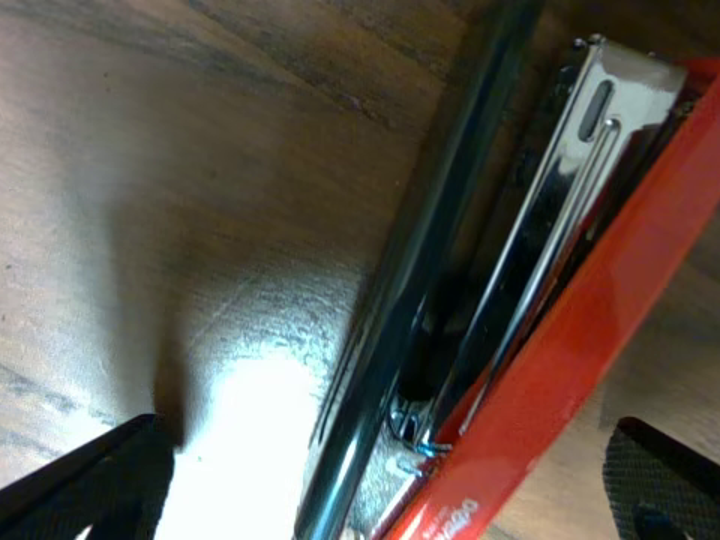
**What's the distance from my viewpoint to the surface at (240, 335) in inches? Reply in plain English.**
About 3.6 inches.

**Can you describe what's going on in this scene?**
A stapler lies open on a glossy wooden surface, seen from very close up, with its shiny metal parts visible between two long outer sections. The dark, textured tips of a gripper poke in from the lower left and lower right corners.

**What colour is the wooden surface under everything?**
It is brown, with darker streaks of grain.

**How much distance separates the camera from the surface at (39, 144) in inches? Reply in plain English.**
3.1 inches.

**Depth to the surface at (533, 407), please. I need it in inches. Reply in plain English.**
The surface at (533, 407) sits about 2.8 inches away.

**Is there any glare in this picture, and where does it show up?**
Yes, a bright white reflection washes out part of the shiny tabletop near the bottom, left of the centre.

**quick q: the red stapler at pixel (606, 285) under 6.2 inches from the cam? Return a boolean.**
true

